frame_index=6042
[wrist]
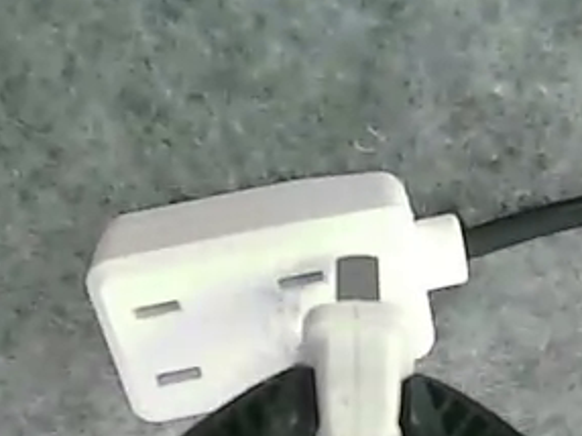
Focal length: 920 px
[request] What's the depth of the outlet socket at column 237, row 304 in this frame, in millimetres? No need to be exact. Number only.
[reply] 140
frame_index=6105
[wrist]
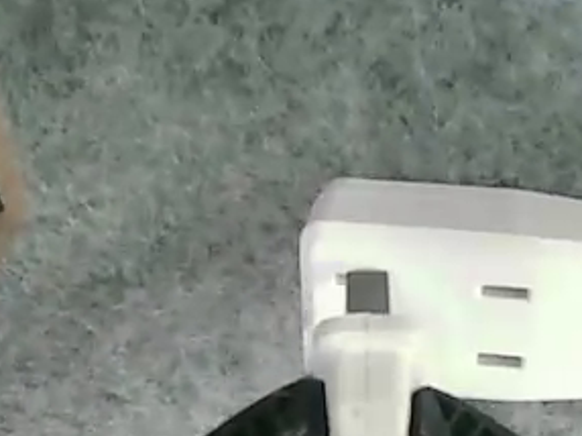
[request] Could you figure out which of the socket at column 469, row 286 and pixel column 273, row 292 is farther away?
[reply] pixel column 273, row 292
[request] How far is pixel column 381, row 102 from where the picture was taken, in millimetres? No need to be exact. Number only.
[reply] 142
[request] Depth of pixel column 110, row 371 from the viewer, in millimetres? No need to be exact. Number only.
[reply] 172
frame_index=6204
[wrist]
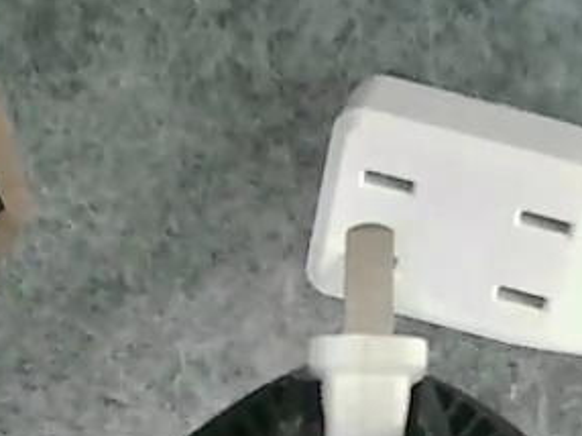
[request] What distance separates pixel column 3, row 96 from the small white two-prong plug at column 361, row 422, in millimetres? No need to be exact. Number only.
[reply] 76
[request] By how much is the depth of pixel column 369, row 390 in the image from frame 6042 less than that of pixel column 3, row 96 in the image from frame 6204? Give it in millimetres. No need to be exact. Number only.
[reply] 28
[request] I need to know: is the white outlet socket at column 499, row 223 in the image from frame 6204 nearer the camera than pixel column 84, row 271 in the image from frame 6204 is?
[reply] yes
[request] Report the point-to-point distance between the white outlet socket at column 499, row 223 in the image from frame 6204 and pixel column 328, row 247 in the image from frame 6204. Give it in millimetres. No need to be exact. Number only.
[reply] 25
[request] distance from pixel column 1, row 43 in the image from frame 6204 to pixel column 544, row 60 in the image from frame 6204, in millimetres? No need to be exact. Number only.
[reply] 81
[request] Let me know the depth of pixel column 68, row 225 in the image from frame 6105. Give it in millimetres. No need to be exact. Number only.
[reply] 160
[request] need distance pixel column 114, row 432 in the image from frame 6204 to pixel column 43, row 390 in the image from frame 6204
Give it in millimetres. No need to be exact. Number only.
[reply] 15
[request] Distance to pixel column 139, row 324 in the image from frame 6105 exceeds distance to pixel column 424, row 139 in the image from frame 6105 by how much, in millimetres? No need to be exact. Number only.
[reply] 24
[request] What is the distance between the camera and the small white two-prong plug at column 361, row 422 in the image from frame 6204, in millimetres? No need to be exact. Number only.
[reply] 118
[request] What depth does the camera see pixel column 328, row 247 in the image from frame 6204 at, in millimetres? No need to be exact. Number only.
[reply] 132
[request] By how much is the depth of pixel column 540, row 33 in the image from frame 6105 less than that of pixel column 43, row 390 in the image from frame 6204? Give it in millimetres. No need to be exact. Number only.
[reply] 40
